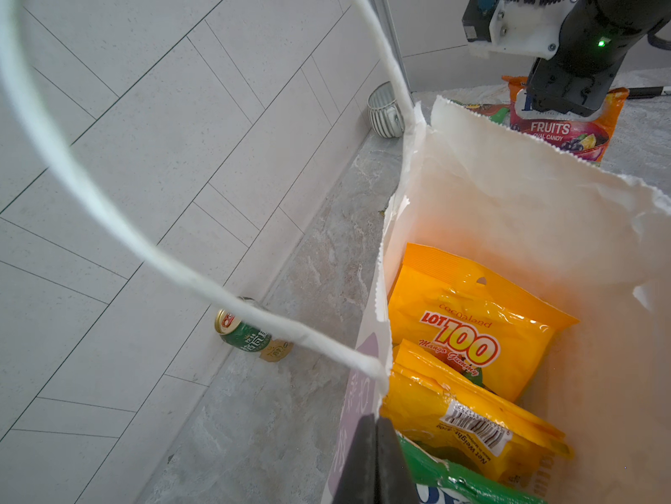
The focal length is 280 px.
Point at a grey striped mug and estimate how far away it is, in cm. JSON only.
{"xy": [385, 112], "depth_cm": 60.6}
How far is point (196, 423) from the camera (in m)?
0.478
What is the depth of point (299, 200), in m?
0.603
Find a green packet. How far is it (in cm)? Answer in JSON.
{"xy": [449, 484], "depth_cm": 17.4}
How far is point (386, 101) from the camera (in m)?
0.646
